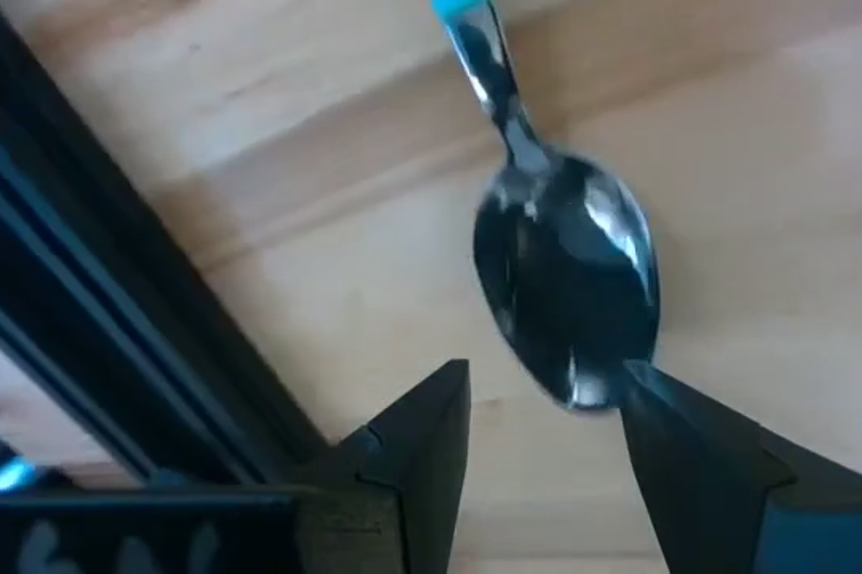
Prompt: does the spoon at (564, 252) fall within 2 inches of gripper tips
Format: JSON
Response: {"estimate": true}

